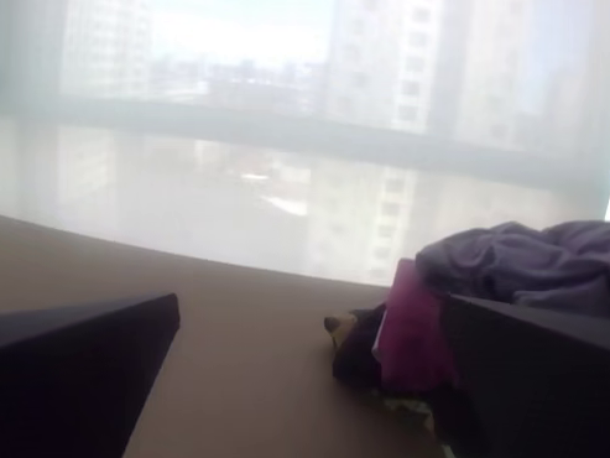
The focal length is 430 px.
1. Distance from camera: which is greater, the surface at column 446, row 253 or the surface at column 480, row 176?
The surface at column 480, row 176 is deeper.
2. Along the optical axis, what's the offset from the surface at column 469, row 417 to the surface at column 453, row 63 (mm)?
375 mm farther.
3. Is the surface at column 102, row 371 nearer than 100 mm to the camera or not?
Yep.
